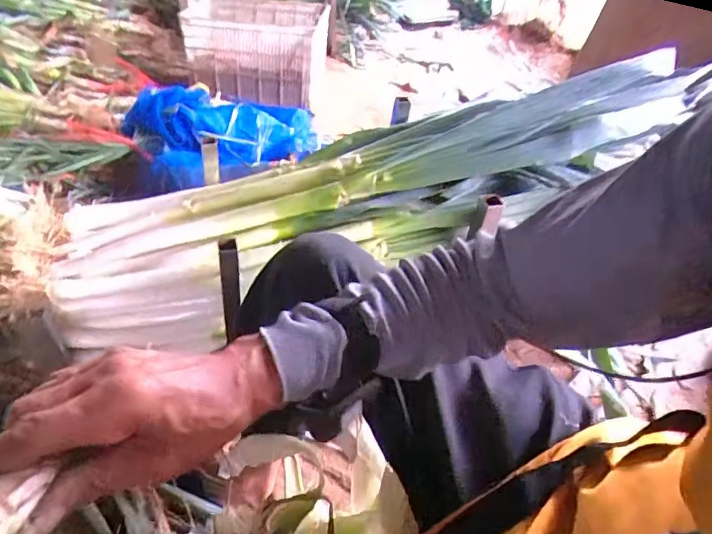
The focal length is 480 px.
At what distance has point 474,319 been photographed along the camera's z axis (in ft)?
1.25

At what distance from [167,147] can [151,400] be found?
1.17 metres

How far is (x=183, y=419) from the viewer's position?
0.851 feet

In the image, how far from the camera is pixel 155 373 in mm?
260

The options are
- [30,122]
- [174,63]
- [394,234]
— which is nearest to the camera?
[394,234]

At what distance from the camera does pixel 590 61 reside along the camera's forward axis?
6.049ft

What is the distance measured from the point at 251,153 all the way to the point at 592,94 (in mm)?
836

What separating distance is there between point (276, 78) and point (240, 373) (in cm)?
202.7

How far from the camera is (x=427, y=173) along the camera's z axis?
2.246ft

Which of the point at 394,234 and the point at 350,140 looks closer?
the point at 394,234

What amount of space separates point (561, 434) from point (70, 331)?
23.80 inches

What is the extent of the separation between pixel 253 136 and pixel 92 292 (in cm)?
85.3

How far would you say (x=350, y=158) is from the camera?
0.73m

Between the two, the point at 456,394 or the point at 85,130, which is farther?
the point at 85,130

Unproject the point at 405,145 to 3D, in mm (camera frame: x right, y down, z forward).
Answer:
(72, -179, 723)

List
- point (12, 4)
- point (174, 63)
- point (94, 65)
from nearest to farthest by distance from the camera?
1. point (94, 65)
2. point (12, 4)
3. point (174, 63)

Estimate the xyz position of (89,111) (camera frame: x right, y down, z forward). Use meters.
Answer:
(-0.733, -0.428, 1.270)

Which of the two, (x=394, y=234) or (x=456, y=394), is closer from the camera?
(x=456, y=394)

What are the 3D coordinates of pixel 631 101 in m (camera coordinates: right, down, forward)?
(0.377, -0.228, 0.704)

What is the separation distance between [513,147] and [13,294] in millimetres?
676

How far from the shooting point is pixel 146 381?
25.3 centimetres

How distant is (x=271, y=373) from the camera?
0.31 metres

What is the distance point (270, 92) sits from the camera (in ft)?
7.21
